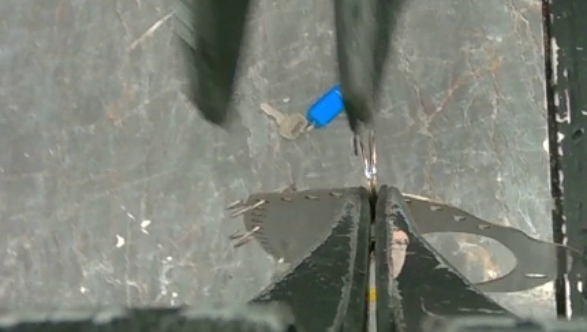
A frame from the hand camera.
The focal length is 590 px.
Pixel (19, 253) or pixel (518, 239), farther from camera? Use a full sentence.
Measured from the camera, the farther of pixel (19, 253) and pixel (518, 239) is pixel (19, 253).
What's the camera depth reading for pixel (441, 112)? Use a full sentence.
Pixel (441, 112) has a depth from the camera of 47.5 cm.
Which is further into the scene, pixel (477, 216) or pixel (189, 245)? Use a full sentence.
Measured from the camera, the farther of pixel (477, 216) and pixel (189, 245) is pixel (189, 245).
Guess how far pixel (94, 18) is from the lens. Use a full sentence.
Pixel (94, 18) is at a depth of 66.6 cm.
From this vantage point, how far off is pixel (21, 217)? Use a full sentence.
The z-distance from the camera to pixel (21, 217) is 57.2 cm.
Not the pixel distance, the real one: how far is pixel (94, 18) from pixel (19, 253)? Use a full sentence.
Pixel (19, 253) lies at a distance from pixel (94, 18) of about 26.1 cm.
